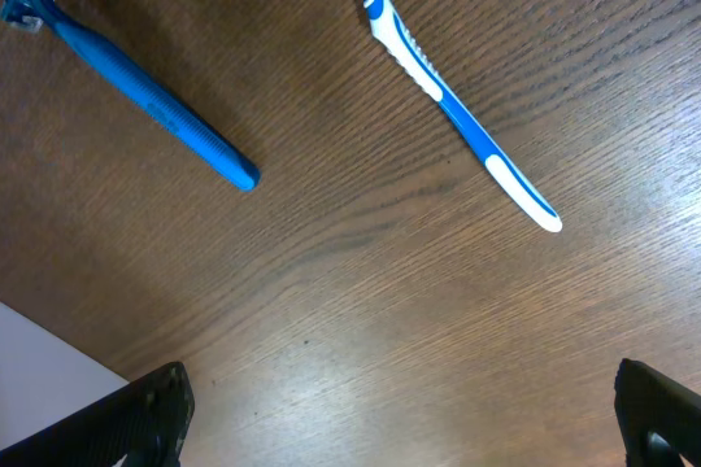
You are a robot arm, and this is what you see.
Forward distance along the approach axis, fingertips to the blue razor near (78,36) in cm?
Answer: about 10.3cm
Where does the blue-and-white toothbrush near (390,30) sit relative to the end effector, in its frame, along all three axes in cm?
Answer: left by 0.2cm; up by 7.5cm; forward by 9.8cm
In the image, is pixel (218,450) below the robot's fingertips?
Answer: yes
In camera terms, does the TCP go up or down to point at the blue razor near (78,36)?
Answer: up
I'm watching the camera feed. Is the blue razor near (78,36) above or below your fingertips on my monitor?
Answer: above
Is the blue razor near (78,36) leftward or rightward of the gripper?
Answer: left
